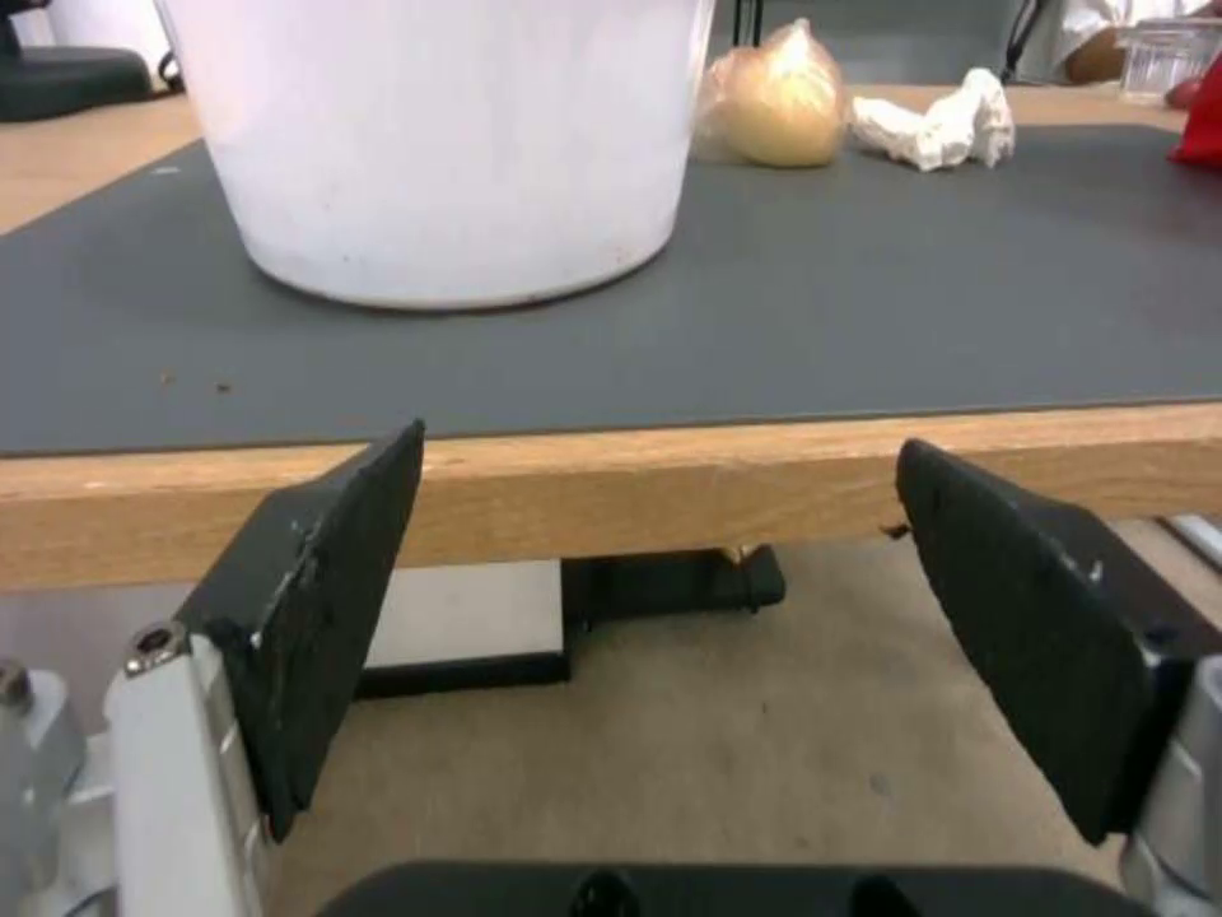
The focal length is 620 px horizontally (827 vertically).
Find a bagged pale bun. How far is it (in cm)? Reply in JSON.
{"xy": [778, 116], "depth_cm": 37.1}
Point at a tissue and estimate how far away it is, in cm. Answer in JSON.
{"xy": [965, 125], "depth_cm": 39.6}
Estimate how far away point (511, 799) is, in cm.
95.6
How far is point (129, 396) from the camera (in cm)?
17.8
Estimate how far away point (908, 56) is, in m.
2.846
